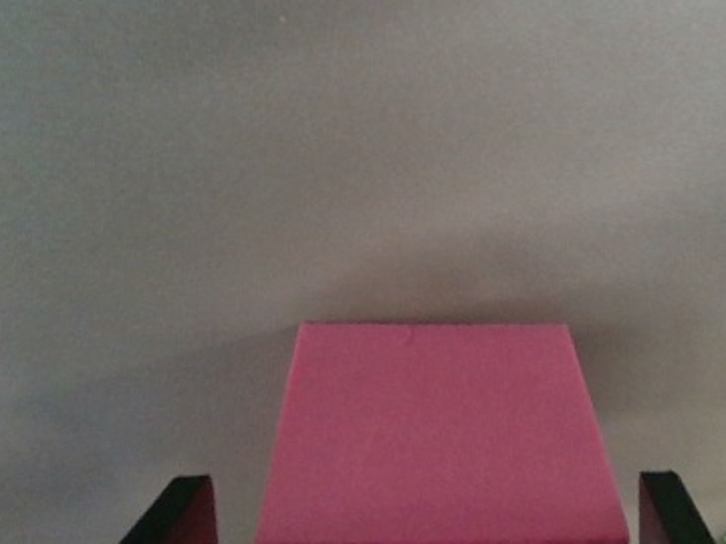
Q1. Could you estimate how far the surface at (537, 242) is from the camera? Tell me briefly.
A1. Looks like 15.9 centimeters.

Q2. Guess how far the surface at (194, 51) is from the lens. Tell me briefly.
A2. 14.2 centimeters.

Q3. Out of the surface at (277, 105) and the surface at (109, 309), which is closer in? Answer in a sentence.
A3. That would be the surface at (277, 105).

Q4. Say the depth of the surface at (426, 347). Answer in a sentence.
A4. Its depth is about 16.8 centimeters.

